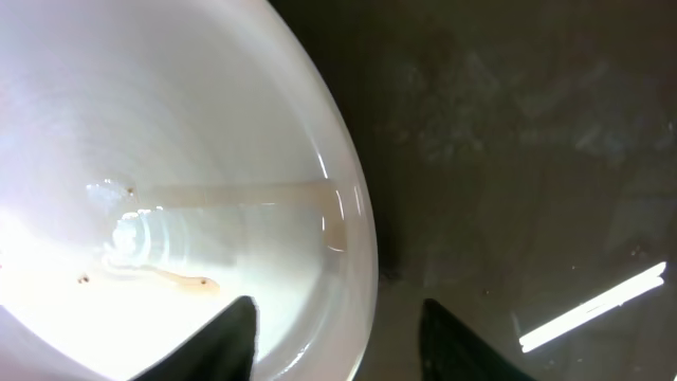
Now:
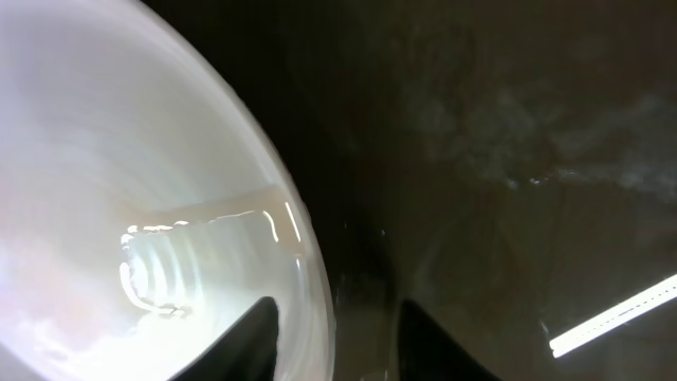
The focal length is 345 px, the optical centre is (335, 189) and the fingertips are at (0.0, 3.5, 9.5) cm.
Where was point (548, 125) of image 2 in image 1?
[512, 86]
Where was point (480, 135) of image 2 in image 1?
[450, 95]
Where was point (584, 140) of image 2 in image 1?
[543, 102]
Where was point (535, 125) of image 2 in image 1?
[500, 86]
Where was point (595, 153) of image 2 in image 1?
[552, 116]
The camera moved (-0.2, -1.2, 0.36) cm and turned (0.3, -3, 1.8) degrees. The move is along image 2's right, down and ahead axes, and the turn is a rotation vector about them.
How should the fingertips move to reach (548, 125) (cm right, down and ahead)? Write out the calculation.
Match in image 1: (512, 86)
Lens distortion: small
Corrected for the turn = (512, 86) rotated by (-0.3, 3, -1.8) degrees = (532, 79)
Parallax in y = 79 - 125 = -46 px
Pixels from centre = 79 - 189 = -110 px
Depth = (focal length * move down - pixels from centre * move ahead) / parallax = (345 * (-1.2) - (-110) * 0.36) / (-46) = (-414 - (-39.6)) / (-46) = -374.4 / (-46) = 8.1 cm
Right of the camera = (x - centre x) * depth / focal length = (548 - 335) * 8.1 / 345 = 5.0 cm
Down from the camera = (y - centre y) * depth / focal length = (125 - 189) * 8.1 / 345 = -1.5 cm
Offset = (right, down, depth) - fingertips = (5.0, -1.5, 8.1) - (0.0, 3.5, 9.5) = (5.0, -5.0, -1.4) cm
If I closed now, would that point be between the fingertips? no
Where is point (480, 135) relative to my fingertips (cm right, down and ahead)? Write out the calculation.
Match in image 1: (450, 95)
Lens distortion: small
Corrected for the turn = (450, 95) rotated by (-0.3, 3, -1.8) degrees = (467, 91)
Parallax in y = 91 - 135 = -44 px
Pixels from centre = 91 - 189 = -98 px
Depth = (focal length * move down - pixels from centre * move ahead) / parallax = (345 * (-1.2) - (-98) * 0.36) / (-44) = (-414 - (-35.28)) / (-44) = -378.72 / (-44) = 8.6 cm
Right of the camera = (x - centre x) * depth / focal length = (480 - 335) * 8.6 / 345 = 3.6 cm
Down from the camera = (y - centre y) * depth / focal length = (135 - 189) * 8.6 / 345 = -1.3 cm
Offset = (right, down, depth) - fingertips = (3.6, -1.3, 8.6) - (0.0, 3.5, 9.5) = (3.6, -4.8, -0.9) cm
If I closed now, would that point be between the fingertips? no
